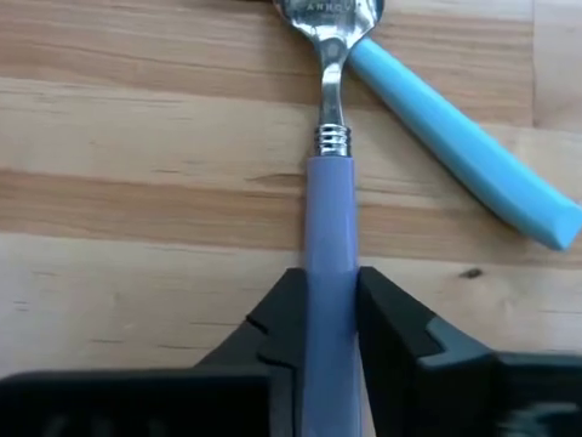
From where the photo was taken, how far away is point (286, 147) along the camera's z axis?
0.118m

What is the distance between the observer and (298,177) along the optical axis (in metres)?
0.118

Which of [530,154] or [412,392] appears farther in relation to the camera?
[530,154]

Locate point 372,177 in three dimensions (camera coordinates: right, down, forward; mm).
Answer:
(25, -12, 120)

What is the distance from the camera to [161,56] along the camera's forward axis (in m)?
0.116

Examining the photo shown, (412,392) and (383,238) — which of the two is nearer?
(412,392)

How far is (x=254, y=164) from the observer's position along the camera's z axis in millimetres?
116

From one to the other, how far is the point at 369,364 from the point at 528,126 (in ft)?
0.314

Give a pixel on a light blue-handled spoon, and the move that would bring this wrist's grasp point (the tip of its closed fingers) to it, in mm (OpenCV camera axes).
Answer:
[456,140], offset (38, -42, 7)

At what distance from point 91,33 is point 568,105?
15.2 centimetres

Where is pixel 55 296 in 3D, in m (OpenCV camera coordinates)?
(-0.065, 0.021, 0.107)

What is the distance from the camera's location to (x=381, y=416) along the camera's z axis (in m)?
0.079

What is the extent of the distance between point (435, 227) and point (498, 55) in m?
0.062

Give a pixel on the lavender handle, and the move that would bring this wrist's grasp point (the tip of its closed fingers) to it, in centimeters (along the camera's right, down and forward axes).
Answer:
[330,249], offset (0.0, -1.1, -0.5)

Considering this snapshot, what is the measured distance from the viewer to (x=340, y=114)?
4.50 inches

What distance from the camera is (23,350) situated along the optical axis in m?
0.105

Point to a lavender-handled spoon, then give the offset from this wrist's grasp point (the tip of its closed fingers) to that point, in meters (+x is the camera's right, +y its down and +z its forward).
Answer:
[330,205], offset (0.000, -0.022, -0.002)

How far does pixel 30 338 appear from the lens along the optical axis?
105mm

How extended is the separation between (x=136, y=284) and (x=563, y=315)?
13.0 centimetres

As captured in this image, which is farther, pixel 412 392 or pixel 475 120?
pixel 475 120
